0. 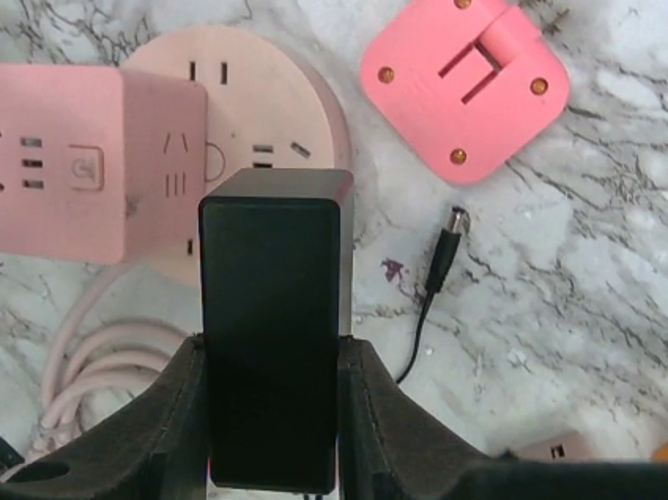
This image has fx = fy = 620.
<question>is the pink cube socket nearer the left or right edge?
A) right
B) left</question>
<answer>B</answer>
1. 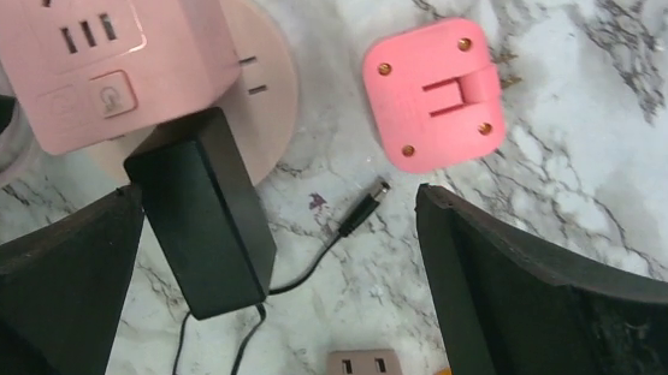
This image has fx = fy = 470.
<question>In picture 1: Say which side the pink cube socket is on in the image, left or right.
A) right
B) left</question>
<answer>B</answer>
